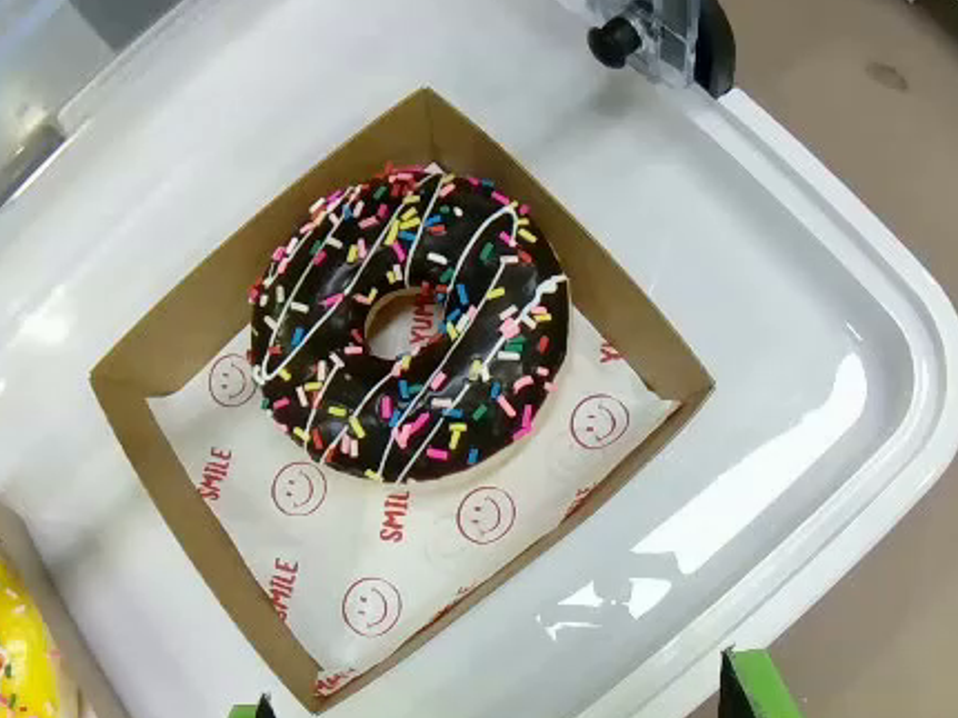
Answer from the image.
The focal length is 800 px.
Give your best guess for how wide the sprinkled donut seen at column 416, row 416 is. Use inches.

I'd estimate 3.6 inches.

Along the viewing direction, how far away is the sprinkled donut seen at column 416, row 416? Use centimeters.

Around 21.1 centimeters.

